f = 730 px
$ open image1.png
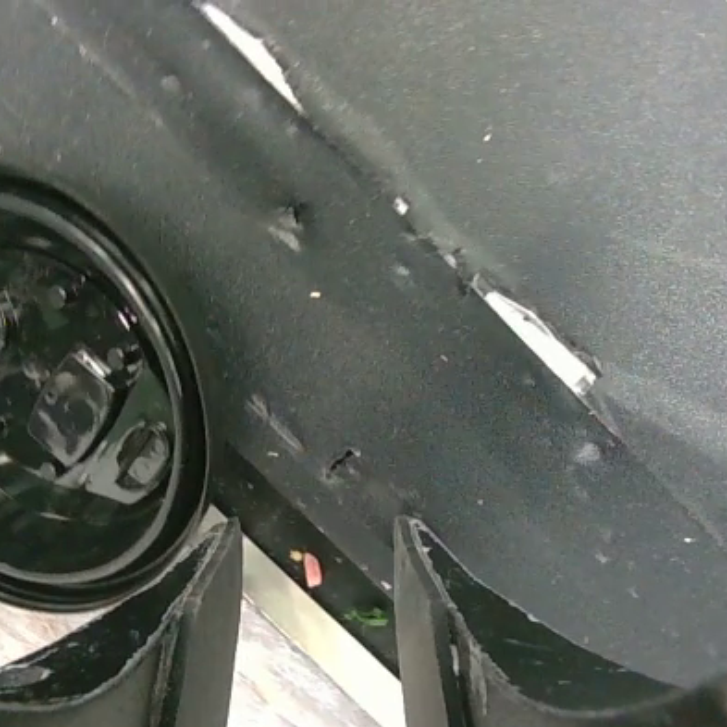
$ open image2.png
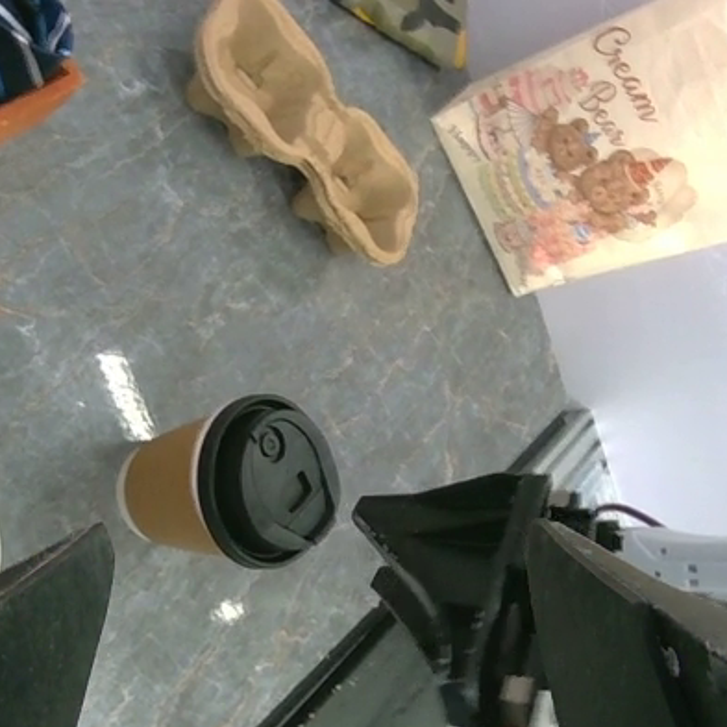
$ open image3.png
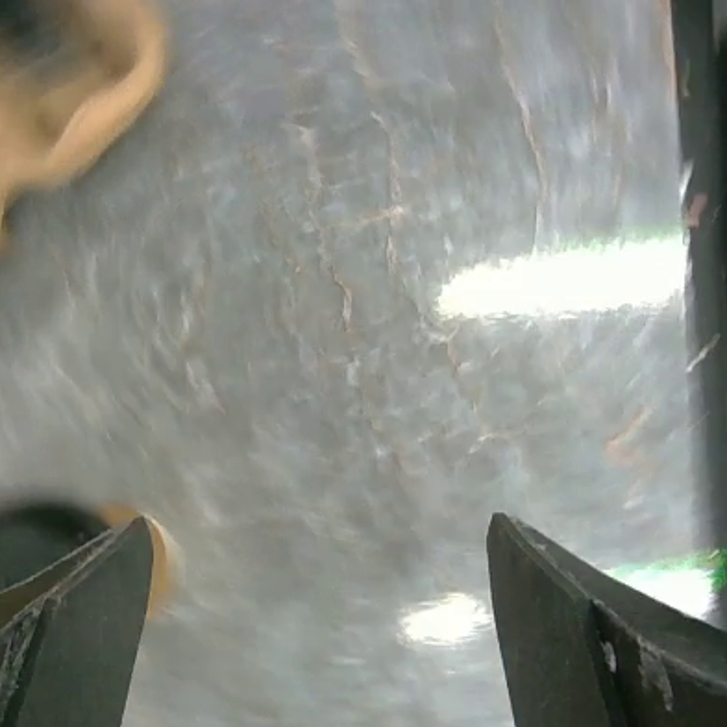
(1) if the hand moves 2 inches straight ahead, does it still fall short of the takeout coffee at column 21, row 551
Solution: yes
